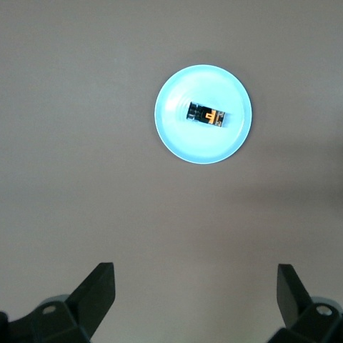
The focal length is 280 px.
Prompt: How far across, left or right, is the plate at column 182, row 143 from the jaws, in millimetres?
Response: 51 mm left

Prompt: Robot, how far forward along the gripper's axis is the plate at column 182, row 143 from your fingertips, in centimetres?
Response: approximately 39.7 cm

